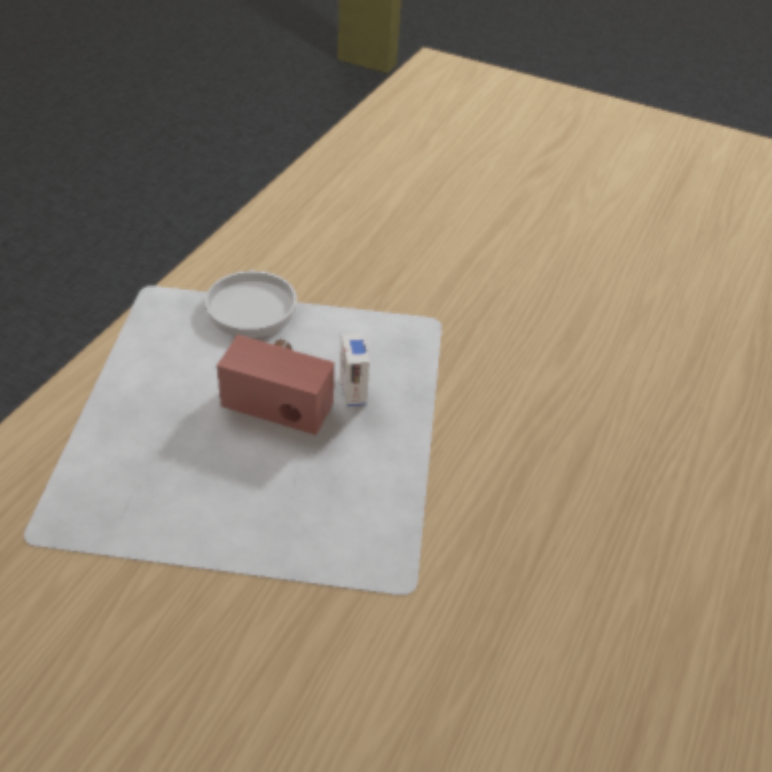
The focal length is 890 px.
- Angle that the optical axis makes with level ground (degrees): 45
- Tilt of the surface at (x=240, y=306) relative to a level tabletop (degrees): 0
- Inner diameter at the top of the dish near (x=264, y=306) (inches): 3
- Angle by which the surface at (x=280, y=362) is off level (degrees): 0
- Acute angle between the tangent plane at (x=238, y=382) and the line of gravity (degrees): 1
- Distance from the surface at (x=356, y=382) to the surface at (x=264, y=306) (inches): 6
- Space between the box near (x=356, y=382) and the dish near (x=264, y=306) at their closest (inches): 3
